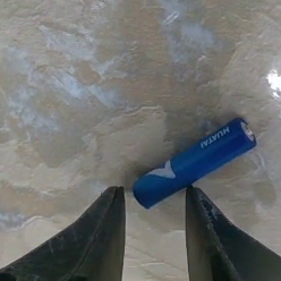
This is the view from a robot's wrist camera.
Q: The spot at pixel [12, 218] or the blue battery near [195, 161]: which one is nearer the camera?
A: The blue battery near [195, 161]
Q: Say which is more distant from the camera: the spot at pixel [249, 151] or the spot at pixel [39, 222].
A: The spot at pixel [39, 222]
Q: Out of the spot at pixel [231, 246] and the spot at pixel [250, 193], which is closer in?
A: The spot at pixel [231, 246]
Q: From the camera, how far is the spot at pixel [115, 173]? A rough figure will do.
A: 154 millimetres
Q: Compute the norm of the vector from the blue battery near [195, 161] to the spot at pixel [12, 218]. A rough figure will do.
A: 79 millimetres
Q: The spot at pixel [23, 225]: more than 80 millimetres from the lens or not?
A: Yes
